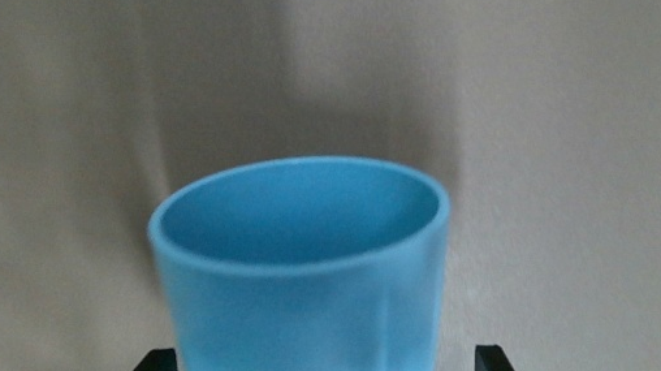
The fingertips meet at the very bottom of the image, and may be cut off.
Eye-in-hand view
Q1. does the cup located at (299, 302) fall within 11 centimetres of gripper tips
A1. yes

